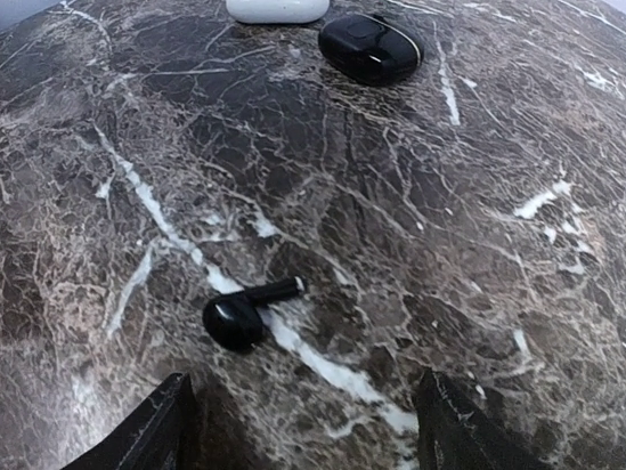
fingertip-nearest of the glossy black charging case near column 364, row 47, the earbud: earbud
